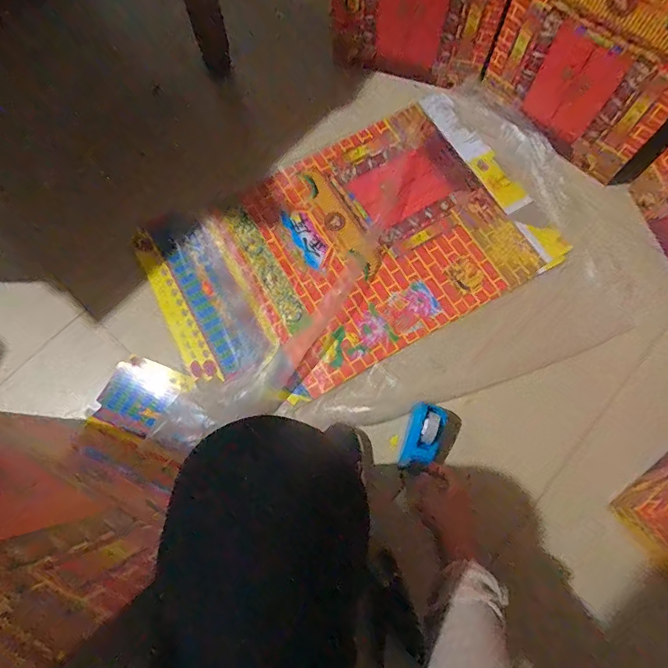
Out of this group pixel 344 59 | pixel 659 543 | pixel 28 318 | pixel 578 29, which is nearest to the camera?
pixel 659 543

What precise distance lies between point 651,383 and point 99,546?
2.752 feet

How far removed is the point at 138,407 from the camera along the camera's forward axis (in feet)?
2.442

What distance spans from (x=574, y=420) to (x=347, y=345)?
1.327 feet

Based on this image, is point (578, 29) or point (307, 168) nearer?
point (578, 29)

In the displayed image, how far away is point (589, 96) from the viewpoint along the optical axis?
74.7 cm

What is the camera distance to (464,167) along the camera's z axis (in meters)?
0.870

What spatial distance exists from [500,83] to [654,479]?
0.752m

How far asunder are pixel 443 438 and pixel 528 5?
2.371ft

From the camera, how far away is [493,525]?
2.253ft

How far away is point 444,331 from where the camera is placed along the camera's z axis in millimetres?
772

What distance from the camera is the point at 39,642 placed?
224 millimetres

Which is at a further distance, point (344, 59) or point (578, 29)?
point (344, 59)

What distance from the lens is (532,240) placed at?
819 mm

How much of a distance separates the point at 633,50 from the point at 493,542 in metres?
0.784

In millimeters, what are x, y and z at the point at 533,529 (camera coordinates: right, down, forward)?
(307, 301, 666)

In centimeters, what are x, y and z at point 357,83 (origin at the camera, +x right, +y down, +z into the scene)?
(5.1, -54.0, 93.6)

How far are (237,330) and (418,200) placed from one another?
1.410 ft

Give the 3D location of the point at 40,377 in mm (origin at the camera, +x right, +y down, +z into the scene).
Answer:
(-518, 76, 765)

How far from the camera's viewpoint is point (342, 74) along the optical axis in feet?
3.108

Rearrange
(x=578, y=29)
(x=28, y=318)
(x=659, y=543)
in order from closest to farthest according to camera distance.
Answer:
(x=659, y=543) → (x=578, y=29) → (x=28, y=318)

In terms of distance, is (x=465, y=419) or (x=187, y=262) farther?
(x=187, y=262)

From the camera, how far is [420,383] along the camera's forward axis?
755 mm
